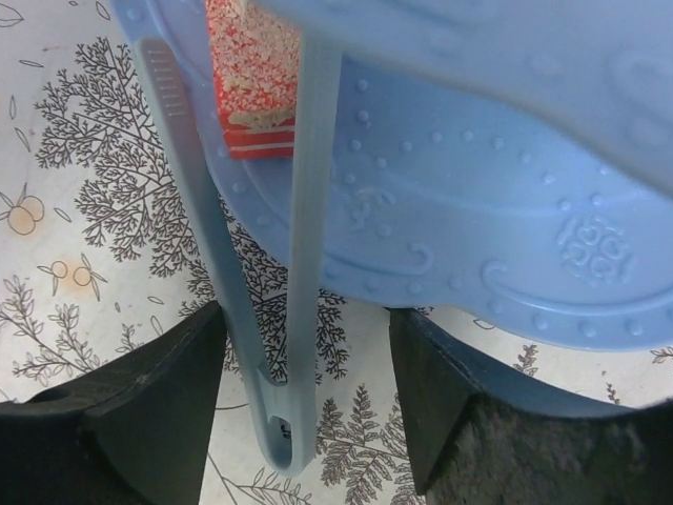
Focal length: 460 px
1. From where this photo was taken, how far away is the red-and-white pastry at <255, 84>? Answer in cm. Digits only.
10.3
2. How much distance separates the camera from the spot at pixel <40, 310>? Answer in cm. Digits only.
15.7
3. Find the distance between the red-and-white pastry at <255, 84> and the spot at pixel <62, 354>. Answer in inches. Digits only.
4.8
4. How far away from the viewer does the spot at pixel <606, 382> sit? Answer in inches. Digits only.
6.0
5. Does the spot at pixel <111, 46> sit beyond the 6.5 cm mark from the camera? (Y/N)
Y
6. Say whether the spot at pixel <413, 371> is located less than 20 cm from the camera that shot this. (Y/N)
Y
